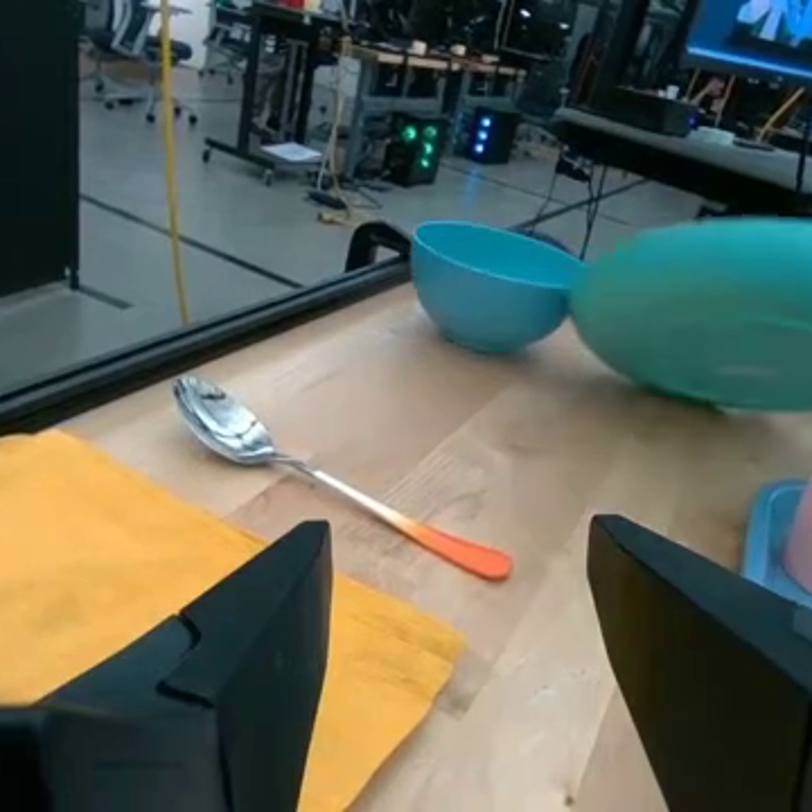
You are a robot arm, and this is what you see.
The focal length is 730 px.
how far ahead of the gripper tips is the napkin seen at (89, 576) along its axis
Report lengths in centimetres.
About 15.2 centimetres.

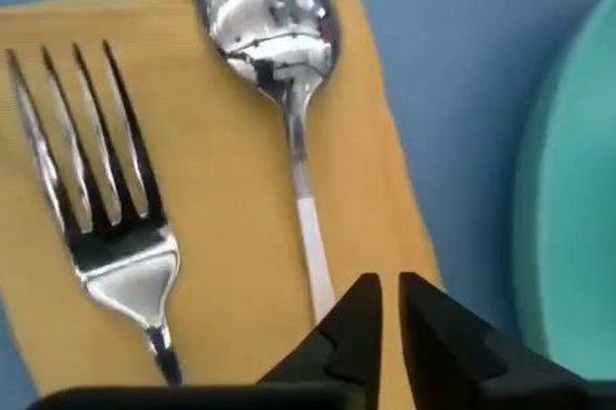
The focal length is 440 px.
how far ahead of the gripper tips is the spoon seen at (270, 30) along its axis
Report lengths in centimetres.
About 4.5 centimetres.

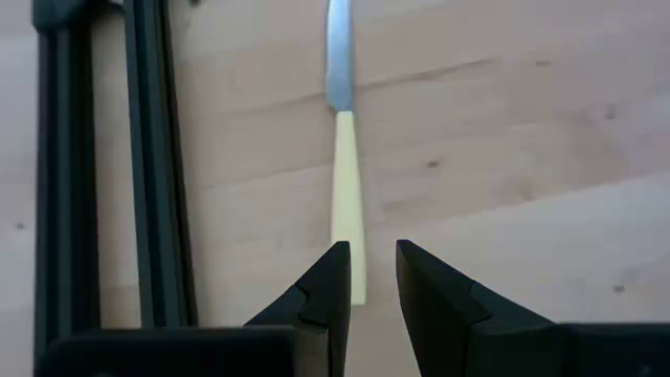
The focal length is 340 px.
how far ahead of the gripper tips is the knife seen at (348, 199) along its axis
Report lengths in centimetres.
About 8.7 centimetres.

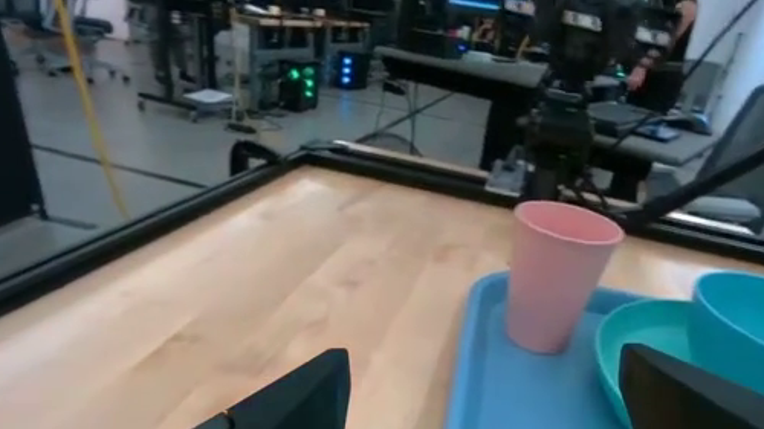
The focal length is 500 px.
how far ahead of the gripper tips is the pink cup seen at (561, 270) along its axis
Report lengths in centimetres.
About 25.8 centimetres.

